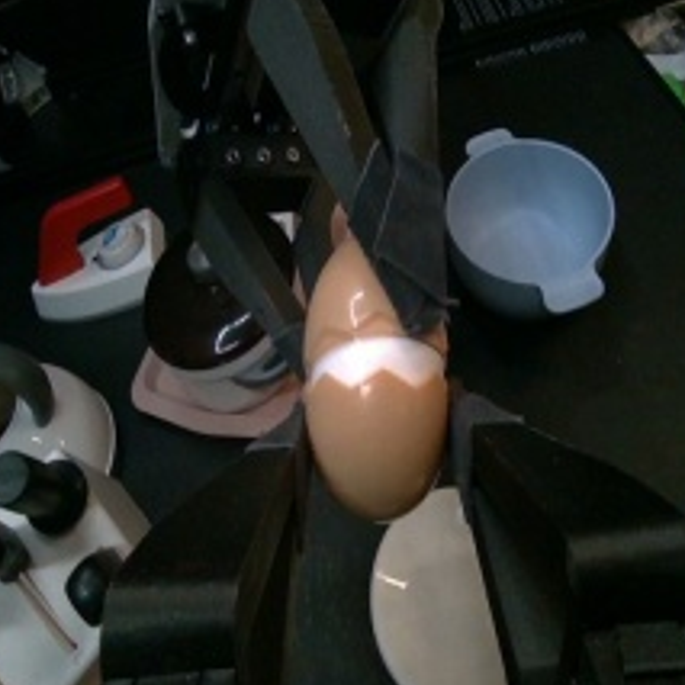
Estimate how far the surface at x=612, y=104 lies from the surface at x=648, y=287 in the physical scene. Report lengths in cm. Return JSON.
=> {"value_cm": 18.7}
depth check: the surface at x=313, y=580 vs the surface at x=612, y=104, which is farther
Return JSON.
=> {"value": "surface at x=612, y=104"}
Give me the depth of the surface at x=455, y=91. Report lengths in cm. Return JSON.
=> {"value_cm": 54.5}
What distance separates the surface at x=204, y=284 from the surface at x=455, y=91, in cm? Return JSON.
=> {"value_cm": 33.5}
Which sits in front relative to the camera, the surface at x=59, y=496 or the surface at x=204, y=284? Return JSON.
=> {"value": "surface at x=59, y=496"}
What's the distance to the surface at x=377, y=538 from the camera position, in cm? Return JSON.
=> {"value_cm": 32.5}
